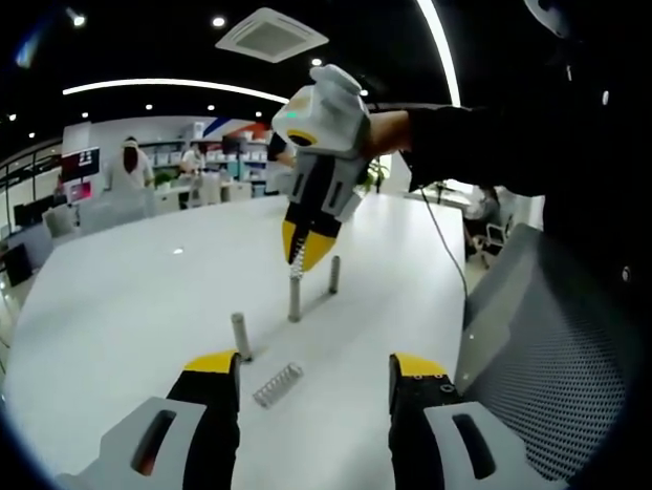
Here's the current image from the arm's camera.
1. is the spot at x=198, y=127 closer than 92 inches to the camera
Nope
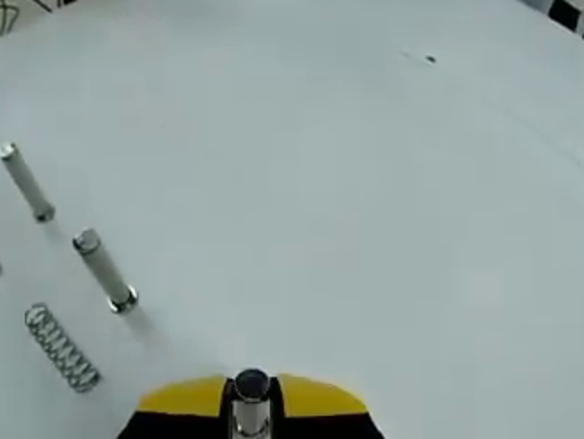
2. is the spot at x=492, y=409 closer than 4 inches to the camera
Nope
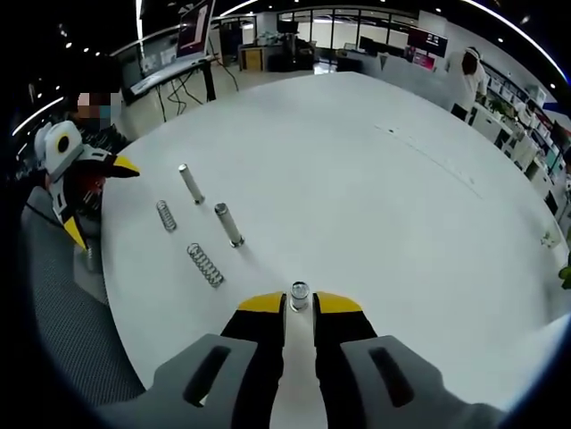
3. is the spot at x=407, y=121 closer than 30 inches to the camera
Yep
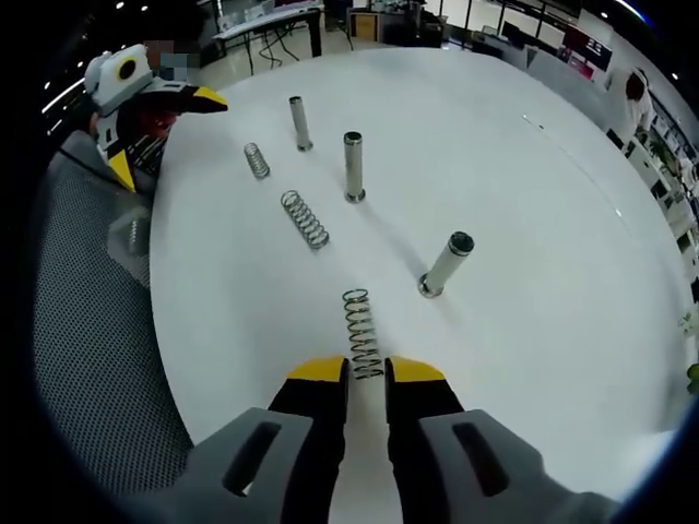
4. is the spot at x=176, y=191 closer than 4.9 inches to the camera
Nope
